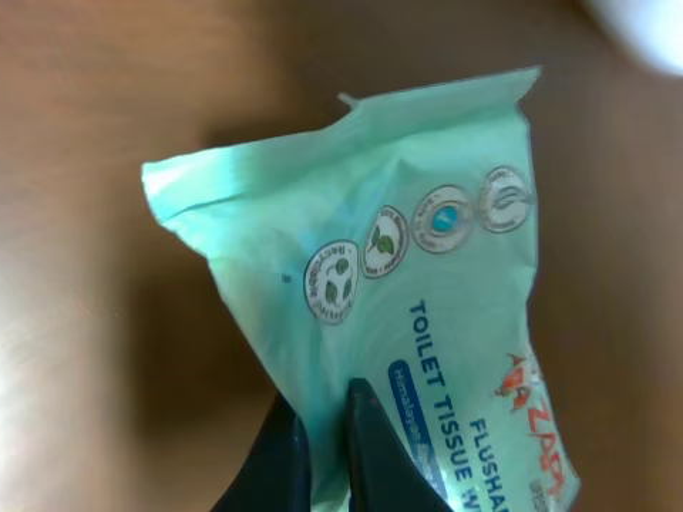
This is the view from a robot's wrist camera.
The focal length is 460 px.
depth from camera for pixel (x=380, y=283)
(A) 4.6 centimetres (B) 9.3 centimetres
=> (B) 9.3 centimetres
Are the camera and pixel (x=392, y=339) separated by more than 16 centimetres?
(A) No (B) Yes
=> (A) No
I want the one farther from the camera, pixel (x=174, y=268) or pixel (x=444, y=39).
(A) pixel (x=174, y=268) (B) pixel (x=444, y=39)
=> (B) pixel (x=444, y=39)
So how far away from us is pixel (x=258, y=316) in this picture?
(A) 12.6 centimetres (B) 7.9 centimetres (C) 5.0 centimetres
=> (B) 7.9 centimetres
